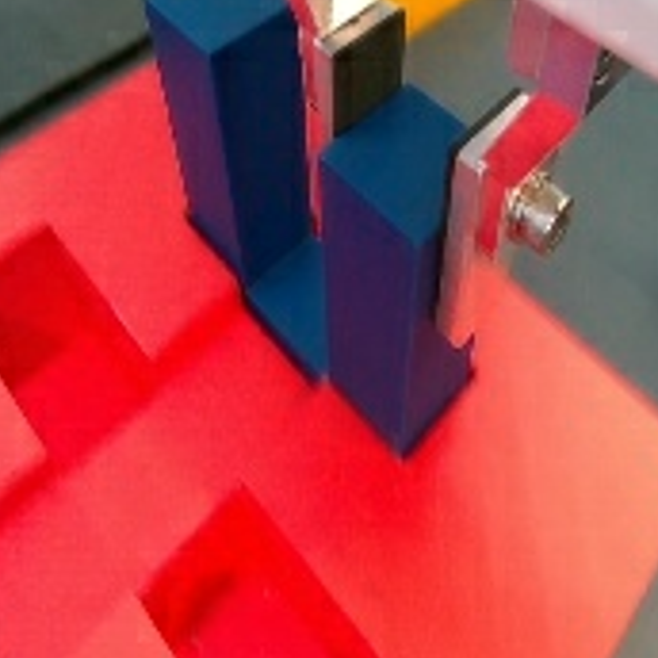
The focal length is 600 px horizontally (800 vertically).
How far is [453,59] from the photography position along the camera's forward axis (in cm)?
35.3

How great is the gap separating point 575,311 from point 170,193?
173 millimetres

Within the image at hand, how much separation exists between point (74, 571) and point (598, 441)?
14.8 cm

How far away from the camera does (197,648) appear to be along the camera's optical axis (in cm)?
18.7

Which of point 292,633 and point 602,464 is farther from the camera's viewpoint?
point 292,633

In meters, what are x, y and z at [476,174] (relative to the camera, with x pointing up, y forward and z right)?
(0.021, 0.108, 0.027)

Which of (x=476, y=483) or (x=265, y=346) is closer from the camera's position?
(x=476, y=483)

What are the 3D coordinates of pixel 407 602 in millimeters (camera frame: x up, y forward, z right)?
(-51, 147, 20)

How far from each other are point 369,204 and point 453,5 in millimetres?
290

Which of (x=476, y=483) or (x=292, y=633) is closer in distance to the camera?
(x=476, y=483)

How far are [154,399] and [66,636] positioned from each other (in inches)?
2.23

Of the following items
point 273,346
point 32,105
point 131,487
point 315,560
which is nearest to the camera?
point 315,560

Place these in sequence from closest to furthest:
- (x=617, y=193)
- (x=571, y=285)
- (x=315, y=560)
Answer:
(x=315, y=560), (x=571, y=285), (x=617, y=193)

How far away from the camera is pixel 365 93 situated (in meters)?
0.140

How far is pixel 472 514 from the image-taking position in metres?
0.157

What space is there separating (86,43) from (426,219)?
0.277 m

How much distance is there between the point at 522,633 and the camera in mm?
142

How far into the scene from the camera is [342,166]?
0.134 meters

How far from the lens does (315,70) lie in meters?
0.134

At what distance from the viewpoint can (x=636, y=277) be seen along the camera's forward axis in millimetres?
270

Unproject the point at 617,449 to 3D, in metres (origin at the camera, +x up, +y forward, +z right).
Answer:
(-0.026, 0.166, 0.083)

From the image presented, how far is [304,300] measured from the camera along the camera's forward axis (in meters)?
0.200

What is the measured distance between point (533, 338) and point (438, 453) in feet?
0.149
